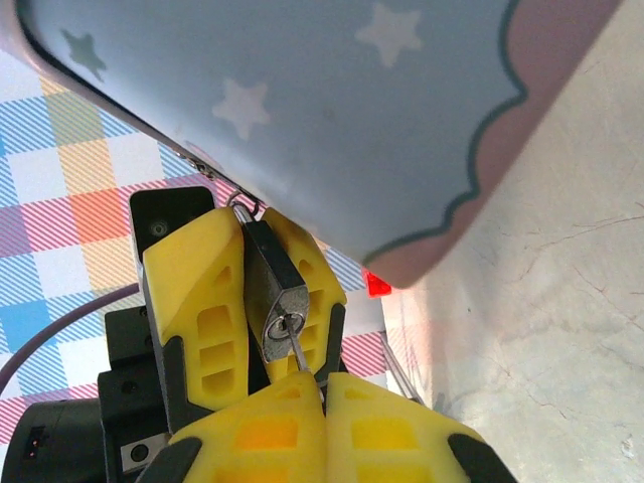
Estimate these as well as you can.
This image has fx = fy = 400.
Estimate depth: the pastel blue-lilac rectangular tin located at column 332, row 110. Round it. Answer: I'd say 7 cm.
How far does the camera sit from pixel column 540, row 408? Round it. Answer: About 21 cm from the camera.
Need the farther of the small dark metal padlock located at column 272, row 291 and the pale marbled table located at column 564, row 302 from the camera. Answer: Looks like the pale marbled table.
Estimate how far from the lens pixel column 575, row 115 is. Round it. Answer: About 15 cm.
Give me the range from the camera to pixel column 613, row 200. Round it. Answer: I'd estimate 13 cm.
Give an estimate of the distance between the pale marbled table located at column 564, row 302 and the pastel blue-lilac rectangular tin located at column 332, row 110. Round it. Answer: Roughly 15 cm.
